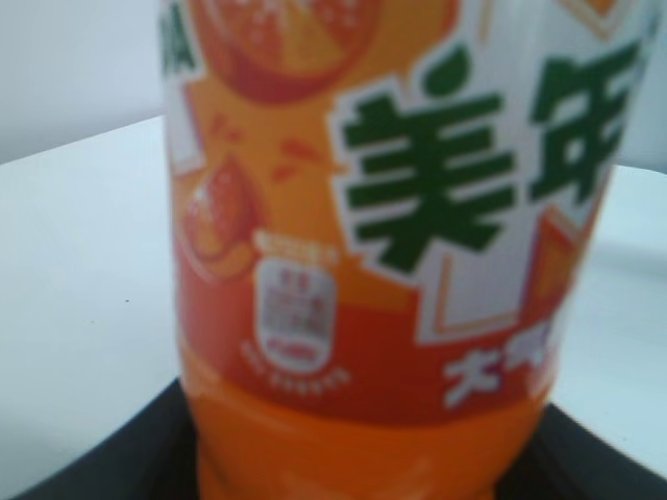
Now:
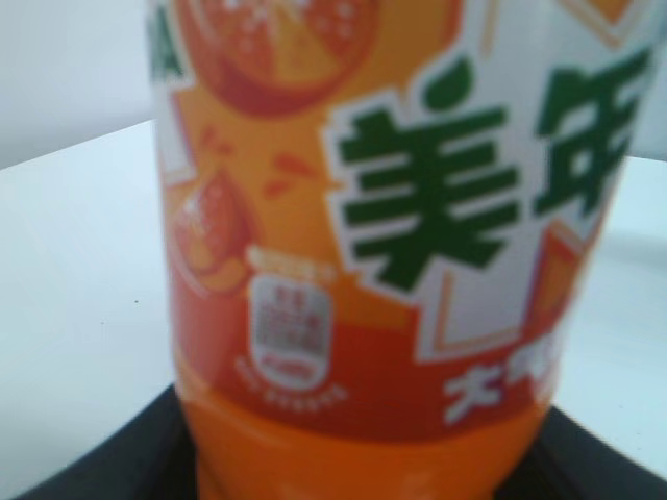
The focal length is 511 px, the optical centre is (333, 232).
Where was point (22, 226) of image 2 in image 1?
[21, 221]
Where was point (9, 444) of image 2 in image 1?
[5, 436]
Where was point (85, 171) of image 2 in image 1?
[86, 168]
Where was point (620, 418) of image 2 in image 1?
[612, 423]
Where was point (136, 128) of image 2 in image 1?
[136, 127]
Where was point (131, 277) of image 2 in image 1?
[130, 274]
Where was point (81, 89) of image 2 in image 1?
[83, 86]
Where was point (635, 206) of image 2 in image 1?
[631, 216]
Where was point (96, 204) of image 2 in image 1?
[96, 201]
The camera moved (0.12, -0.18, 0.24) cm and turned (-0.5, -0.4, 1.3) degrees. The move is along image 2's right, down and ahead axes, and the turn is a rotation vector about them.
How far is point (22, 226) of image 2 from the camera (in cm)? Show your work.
Match in image 1: (21, 221)
Lens distortion: small
Without the rotation = (21, 221) rotated by (0.5, 0.4, -1.3) degrees = (26, 224)
Parallax in x = 26 - 22 = 4 px, too small to triangulate
Depth by eye ~ 38.9 cm
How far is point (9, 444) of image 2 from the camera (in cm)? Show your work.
Match in image 1: (5, 436)
Lens distortion: small
Without the rotation = (5, 436) rotated by (0.5, 0.4, -1.3) degrees = (16, 437)
Parallax in x = 16 - 9 = 7 px, too small to triangulate
Depth by eye ~ 21.9 cm
